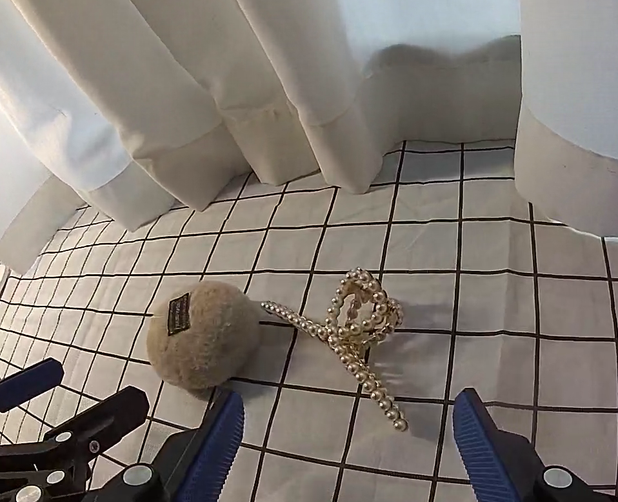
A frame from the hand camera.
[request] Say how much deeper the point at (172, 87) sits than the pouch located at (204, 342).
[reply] That's about 0.061 m.
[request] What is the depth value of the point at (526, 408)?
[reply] Its depth is about 0.161 m.
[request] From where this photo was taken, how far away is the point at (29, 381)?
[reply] Around 0.192 m.
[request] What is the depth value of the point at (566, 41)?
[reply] I'd estimate 0.130 m.
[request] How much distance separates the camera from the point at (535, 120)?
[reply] That's 0.182 m.
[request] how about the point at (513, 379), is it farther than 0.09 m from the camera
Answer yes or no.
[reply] Yes
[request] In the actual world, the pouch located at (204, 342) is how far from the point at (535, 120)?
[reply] The distance is about 0.221 m.
